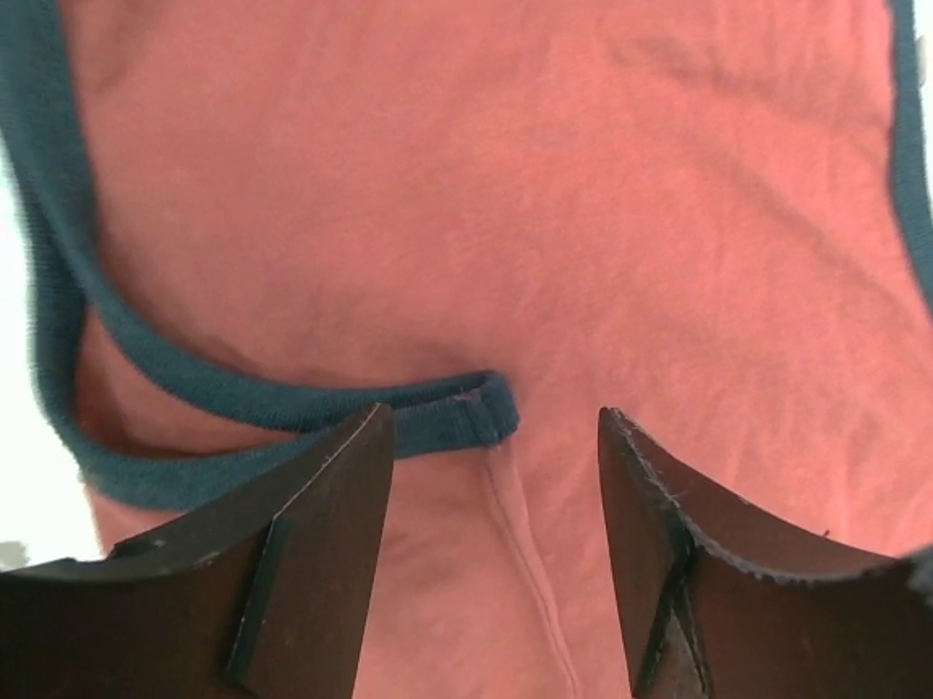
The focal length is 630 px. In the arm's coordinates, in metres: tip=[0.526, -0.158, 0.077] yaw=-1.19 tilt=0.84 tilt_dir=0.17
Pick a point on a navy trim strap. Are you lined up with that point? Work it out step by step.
Navy trim strap: at (465, 411)
Spot straight below the gripper: (460, 388)
Gap right in the picture ≈ 0.001 m
Gap up in the picture ≈ -0.008 m
Picture right, in the arm's axes = (cos(yaw), sin(yaw)) = (cos(-1.19), sin(-1.19)) = (0.372, -0.928)
Picture up, in the arm's axes = (-sin(yaw), cos(yaw)) = (0.928, 0.372)
Move = gap right × picture right + gap up × picture up = 0.001 × (0.372, -0.928) + (-0.008) × (0.928, 0.372) = (-0.007, -0.004) m
Goal = tip + move = (0.526, -0.158) + (-0.007, -0.004) = (0.519, -0.162) m
Length of the move = √((-0.007)² + (-0.004)²) = 0.008 m
Lined up (within 0.02 m)? 0.008 < 0.02, so yes
